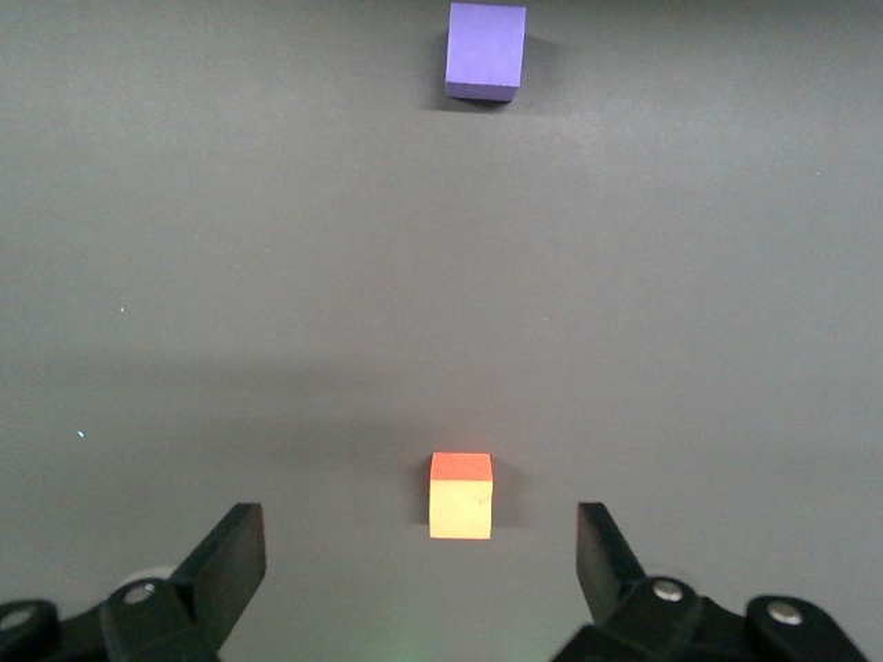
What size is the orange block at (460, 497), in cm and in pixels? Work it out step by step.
True size ≈ 8.5 cm
Endpoints: (460, 453), (460, 539)
Size in the image = 539 - 453 = 86 px
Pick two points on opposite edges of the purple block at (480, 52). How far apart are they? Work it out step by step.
True size ≈ 6.2 cm
Endpoints: (447, 50), (523, 55)
Size in the image = sqrt((523 - 447)^2 + (55 - 50)^2) = 76 px
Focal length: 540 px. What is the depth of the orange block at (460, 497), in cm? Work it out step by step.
Depth = focal length * true size / size in the image = 540 * 8.5 / 86 = 53.4 cm
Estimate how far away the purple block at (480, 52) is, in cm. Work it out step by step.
Depth = focal length * true size / size in the image = 540 * 6.2 / 76 = 44.1 cm
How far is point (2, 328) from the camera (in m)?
0.549
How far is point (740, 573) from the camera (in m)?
0.586
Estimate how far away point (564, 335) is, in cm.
53.7
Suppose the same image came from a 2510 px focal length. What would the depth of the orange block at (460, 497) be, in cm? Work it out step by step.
Depth = focal length * true size / size in the image = 2510 * 8.5 / 86 = 248.1 cm
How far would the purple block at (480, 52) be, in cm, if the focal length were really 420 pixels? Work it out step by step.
Depth = focal length * true size / size in the image = 420 * 6.2 / 76 = 34.3 cm
